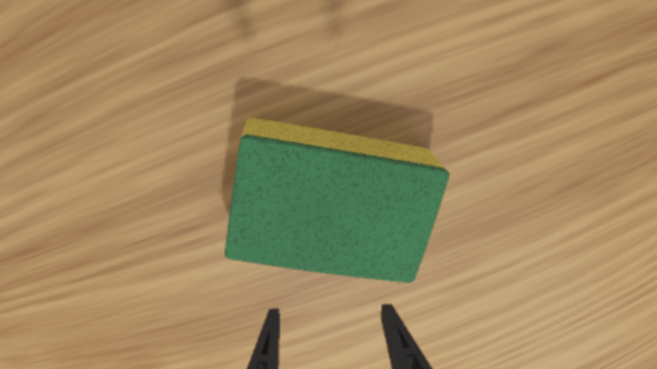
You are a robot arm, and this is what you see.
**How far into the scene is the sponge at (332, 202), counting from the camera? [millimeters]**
Looks like 245 millimeters.

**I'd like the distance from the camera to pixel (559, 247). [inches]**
12.7 inches from the camera.

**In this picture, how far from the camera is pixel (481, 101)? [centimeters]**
Close to 27.2 centimeters.

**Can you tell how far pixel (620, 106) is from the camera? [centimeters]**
28.2 centimeters from the camera.

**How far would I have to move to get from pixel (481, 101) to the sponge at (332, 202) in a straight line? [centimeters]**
They're about 11.5 centimeters apart.

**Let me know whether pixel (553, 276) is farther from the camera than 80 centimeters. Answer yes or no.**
No.

